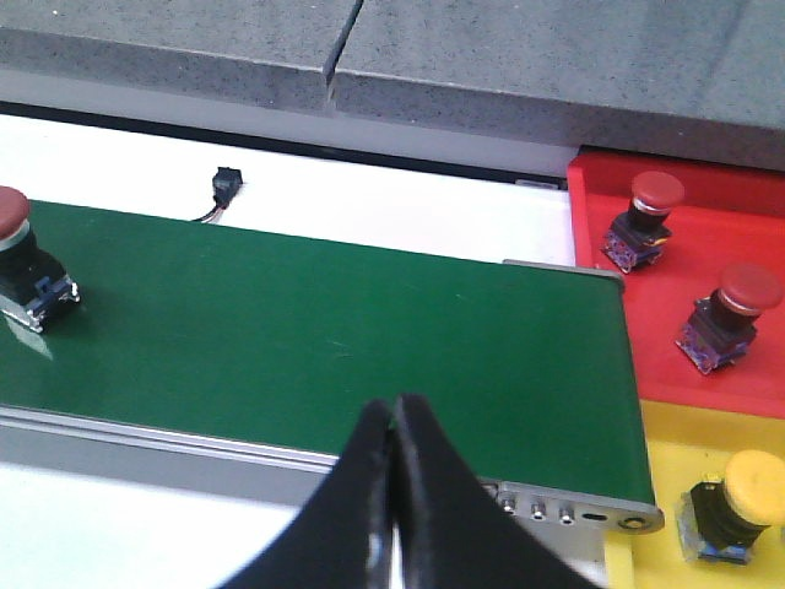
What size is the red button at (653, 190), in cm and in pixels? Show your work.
True size ~ 3.5 cm
Edge pixels: (632, 190), (683, 190)
Apparent size = 683 - 632 = 51 px
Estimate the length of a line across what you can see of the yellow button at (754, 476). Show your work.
True size ~ 3.6 cm
Edge pixels: (754, 450), (754, 523)
Apparent size = 523 - 450 = 73 px
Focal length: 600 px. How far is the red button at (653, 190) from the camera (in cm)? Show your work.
Depth = focal length * true size / apparent size = 600 * 3.5 / 51 = 41.2 cm
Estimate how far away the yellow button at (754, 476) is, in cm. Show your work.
Depth = focal length * true size / apparent size = 600 * 3.6 / 73 = 29.6 cm
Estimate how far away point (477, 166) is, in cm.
56.4
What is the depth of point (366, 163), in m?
0.574
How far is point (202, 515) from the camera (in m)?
0.347
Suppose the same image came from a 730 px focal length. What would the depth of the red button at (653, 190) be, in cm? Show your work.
Depth = focal length * true size / apparent size = 730 * 3.5 / 51 = 50.1 cm
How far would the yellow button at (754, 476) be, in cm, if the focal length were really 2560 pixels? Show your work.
Depth = focal length * true size / apparent size = 2560 * 3.6 / 73 = 126.2 cm
